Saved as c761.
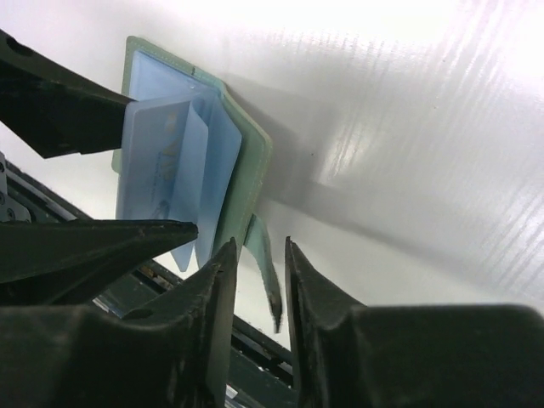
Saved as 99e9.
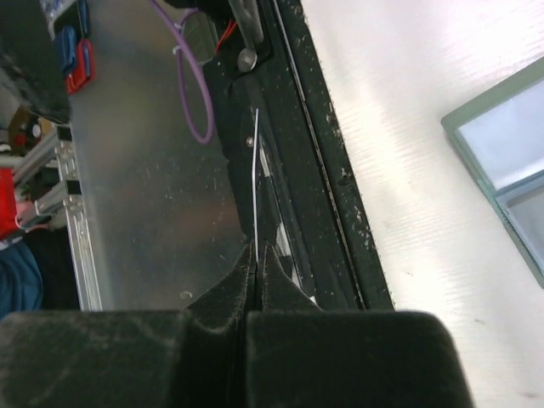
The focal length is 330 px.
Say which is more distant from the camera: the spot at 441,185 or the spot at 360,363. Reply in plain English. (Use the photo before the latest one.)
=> Probably the spot at 441,185.
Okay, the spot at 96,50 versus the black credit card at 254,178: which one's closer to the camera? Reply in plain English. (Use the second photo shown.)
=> The black credit card at 254,178 is closer to the camera.
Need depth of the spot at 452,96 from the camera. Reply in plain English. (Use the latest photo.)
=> Maybe 289 millimetres.
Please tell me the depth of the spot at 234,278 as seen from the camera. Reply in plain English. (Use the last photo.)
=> Maybe 101 millimetres.
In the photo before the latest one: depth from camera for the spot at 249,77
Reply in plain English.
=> Looks like 189 millimetres.
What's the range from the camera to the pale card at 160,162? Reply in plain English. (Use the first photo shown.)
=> It's 167 millimetres away.
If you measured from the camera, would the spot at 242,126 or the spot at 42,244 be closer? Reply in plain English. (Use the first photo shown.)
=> The closer one is the spot at 42,244.
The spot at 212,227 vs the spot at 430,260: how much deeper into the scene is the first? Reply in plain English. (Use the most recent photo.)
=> By about 155 millimetres.
